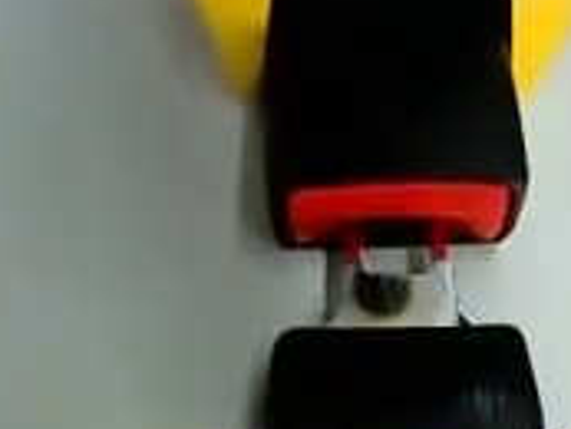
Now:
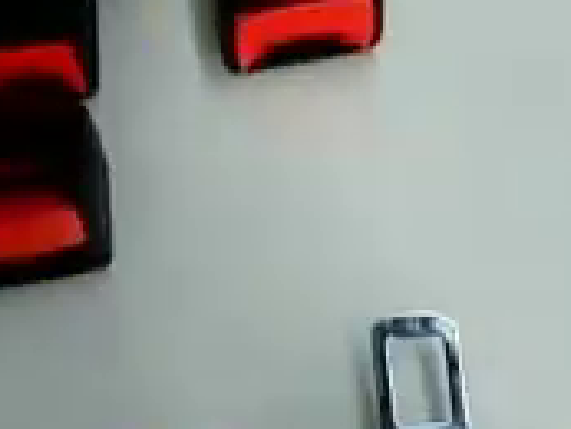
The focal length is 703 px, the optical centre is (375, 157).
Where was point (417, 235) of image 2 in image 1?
out of view
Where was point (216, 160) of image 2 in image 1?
out of view
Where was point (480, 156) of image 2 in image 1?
out of view
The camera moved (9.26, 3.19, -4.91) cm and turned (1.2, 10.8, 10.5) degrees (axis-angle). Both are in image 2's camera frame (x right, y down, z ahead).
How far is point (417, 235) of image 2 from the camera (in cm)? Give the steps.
In image 1: out of view, so can't triangulate
Depth by eye ≈ 19.9 cm
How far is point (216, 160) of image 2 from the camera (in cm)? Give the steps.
In image 1: out of view, so can't triangulate
Depth by eye ≈ 20.4 cm
